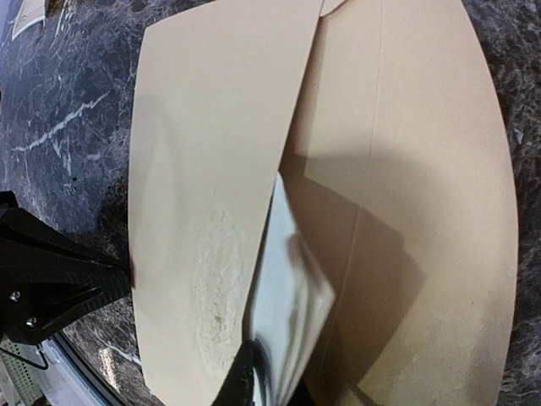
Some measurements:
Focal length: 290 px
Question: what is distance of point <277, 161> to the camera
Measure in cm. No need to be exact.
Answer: 9 cm.

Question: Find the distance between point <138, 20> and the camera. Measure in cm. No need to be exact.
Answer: 12 cm.

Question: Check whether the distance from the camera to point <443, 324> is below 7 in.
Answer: Yes.

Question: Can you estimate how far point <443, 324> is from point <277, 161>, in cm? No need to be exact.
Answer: 7 cm.

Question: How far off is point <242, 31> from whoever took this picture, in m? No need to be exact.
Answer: 0.09 m.

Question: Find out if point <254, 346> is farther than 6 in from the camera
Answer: No.

